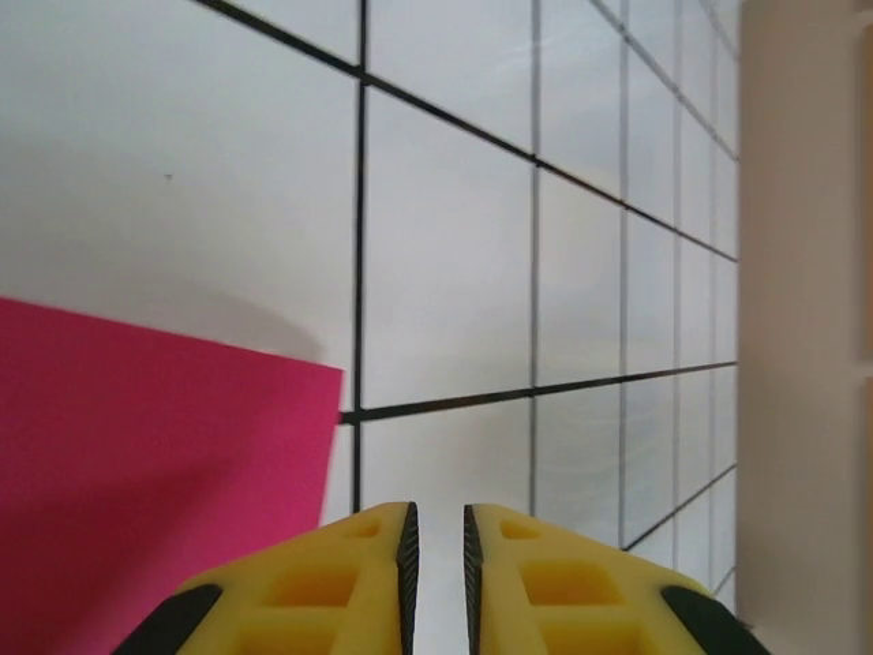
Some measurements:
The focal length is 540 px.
(1) Determine whether the pink paper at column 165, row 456 is within 4 centimetres of the end-effector fingertips. True or false?
Solution: False.
